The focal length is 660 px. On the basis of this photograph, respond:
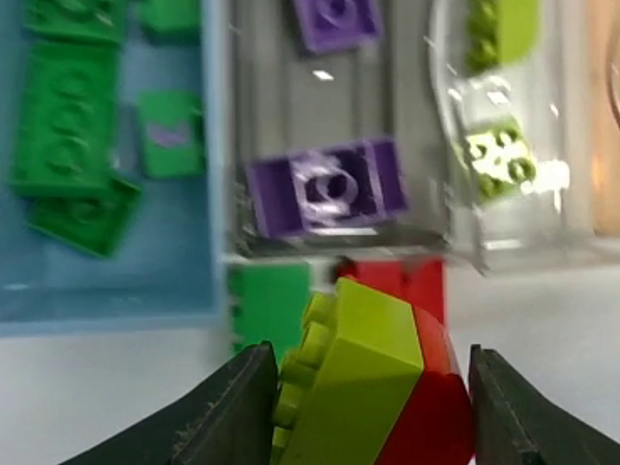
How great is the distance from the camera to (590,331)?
1.057 ft

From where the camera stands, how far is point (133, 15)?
0.283 metres

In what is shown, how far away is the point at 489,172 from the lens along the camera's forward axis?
0.950ft

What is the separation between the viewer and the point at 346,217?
0.262 metres

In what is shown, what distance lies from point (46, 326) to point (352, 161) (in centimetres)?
12.3

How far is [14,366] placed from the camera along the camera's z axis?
0.951 feet

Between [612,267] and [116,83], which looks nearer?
[116,83]

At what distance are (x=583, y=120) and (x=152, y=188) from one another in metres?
0.207

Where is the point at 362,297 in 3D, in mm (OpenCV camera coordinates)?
(12, 15, 150)

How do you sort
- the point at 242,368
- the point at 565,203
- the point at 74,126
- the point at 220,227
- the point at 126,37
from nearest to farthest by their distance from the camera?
the point at 242,368, the point at 220,227, the point at 74,126, the point at 126,37, the point at 565,203

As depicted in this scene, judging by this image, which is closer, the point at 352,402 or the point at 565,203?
the point at 352,402

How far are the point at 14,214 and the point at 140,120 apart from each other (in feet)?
0.182

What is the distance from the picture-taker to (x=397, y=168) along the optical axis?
264 mm

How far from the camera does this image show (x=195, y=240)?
29.1 cm

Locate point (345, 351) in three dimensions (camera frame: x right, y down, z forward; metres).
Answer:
(0.007, 0.024, 0.130)

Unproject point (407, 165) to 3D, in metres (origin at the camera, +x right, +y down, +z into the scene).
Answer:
(0.046, -0.031, 0.306)

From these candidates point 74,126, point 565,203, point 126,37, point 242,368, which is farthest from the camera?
point 565,203

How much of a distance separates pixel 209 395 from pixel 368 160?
0.538ft

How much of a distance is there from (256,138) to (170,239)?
57mm

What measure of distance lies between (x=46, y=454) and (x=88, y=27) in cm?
17.6

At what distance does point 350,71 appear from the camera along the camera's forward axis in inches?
11.89

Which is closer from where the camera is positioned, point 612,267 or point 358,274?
point 358,274

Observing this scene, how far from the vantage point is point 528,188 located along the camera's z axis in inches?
12.40
